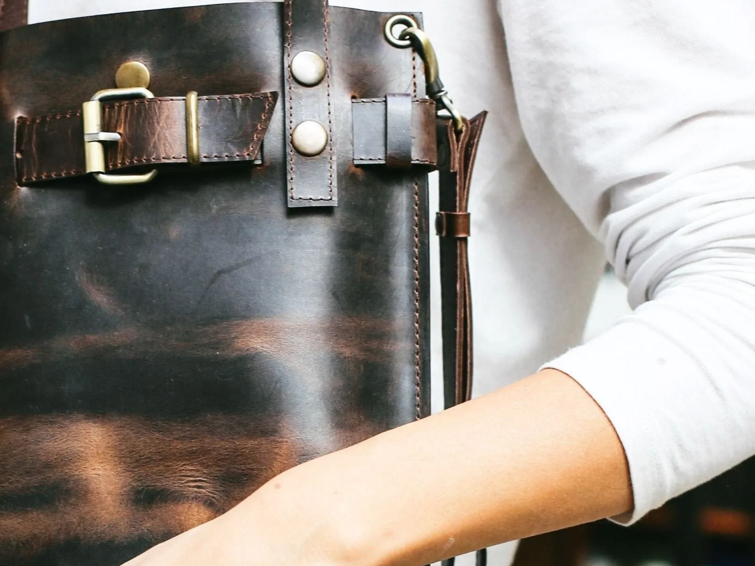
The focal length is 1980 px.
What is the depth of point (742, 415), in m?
0.750
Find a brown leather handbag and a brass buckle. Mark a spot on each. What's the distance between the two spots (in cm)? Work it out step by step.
Brown leather handbag: at (159, 314), depth ~ 78.0 cm
Brass buckle: at (108, 136), depth ~ 77.3 cm
Gap in the image plane ~ 7.2 cm
Depth gap = 78.0 - 77.3 = 0.7 cm
Distance = sqrt(gap in the image plane**2 + depth gap**2) = sqrt(7.2**2 + 0.7**2) = 7.2 cm
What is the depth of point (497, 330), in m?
0.861
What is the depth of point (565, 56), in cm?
77.8
